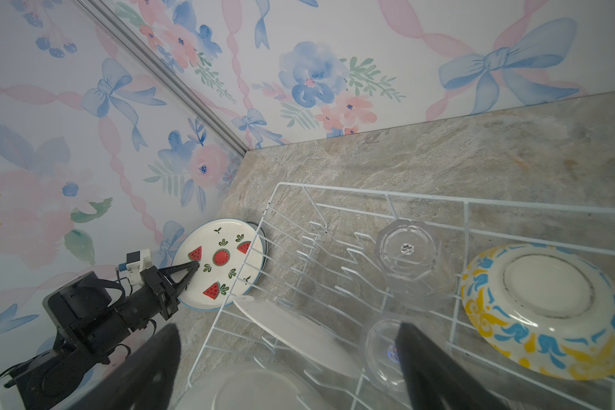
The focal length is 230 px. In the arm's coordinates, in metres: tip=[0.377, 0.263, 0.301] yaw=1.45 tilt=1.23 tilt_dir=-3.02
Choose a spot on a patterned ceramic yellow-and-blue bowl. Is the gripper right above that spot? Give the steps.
Patterned ceramic yellow-and-blue bowl: pixel (544, 305)
Where the gripper would land: (394, 373)
Offset right in the image ≈ 0.128 m
Offset up in the image ≈ 0.039 m
Image right, in the arm's axes = (cos(yaw), sin(yaw)) = (cos(1.45), sin(1.45)) = (0.121, 0.993)
Image up, in the arm's axes = (-sin(yaw), cos(yaw)) = (-0.993, 0.121)
Move = offset right × image right + offset up × image up = 0.128 × (0.121, 0.993) + 0.039 × (-0.993, 0.121) = (-0.023, 0.132) m
New position = tip + move = (0.377, 0.263) + (-0.023, 0.132) = (0.354, 0.395) m
Length of the move = √((-0.023)² + 0.132²) = 0.134 m
Lined up (within 0.02 m)? 0.134 ≥ 0.02, so no
